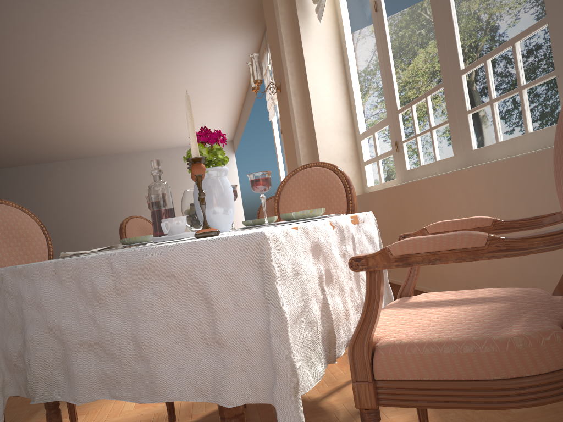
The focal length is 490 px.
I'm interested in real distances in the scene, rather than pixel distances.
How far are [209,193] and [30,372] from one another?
58 cm

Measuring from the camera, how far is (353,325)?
1.20m

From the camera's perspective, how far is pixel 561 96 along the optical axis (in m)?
1.85

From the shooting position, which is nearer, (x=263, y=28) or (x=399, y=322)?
(x=399, y=322)

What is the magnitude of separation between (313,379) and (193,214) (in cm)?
63

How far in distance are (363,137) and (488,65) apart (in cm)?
182

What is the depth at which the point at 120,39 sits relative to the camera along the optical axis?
7.97 metres

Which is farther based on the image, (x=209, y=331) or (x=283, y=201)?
(x=283, y=201)

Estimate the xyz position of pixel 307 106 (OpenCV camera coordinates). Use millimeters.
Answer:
(229, -990, 4363)

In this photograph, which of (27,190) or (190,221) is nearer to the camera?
(190,221)

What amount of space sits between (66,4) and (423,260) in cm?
713

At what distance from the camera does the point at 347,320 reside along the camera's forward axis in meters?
1.16

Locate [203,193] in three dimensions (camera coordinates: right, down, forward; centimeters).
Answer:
(-17, -5, 106)

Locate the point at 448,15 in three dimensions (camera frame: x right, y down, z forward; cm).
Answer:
(87, -105, 253)

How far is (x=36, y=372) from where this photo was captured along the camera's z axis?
3.53 feet

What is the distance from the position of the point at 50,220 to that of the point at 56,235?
59 centimetres

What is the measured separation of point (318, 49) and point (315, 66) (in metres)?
0.15

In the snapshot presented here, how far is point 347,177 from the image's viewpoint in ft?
6.94

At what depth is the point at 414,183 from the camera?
2885 mm

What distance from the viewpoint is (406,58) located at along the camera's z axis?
3099 mm

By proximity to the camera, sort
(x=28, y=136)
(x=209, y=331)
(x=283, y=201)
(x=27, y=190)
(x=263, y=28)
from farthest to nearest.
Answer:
(x=27, y=190) → (x=28, y=136) → (x=263, y=28) → (x=283, y=201) → (x=209, y=331)

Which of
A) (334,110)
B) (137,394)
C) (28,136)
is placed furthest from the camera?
(28,136)

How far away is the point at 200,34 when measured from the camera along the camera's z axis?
27.1ft
